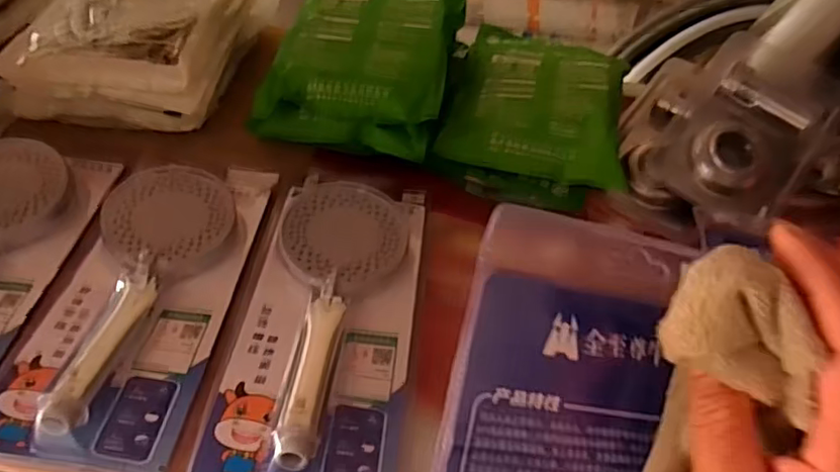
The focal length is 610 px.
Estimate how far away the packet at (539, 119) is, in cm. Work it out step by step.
Edge pixels: (431, 147), (617, 147)
Real size ≈ 20.0 cm
Apparent size = 617 − 431 = 186 px
Distance from the camera = focal length × real size ÷ apparent size = 610 × 20.0 ÷ 186 = 65.6 cm
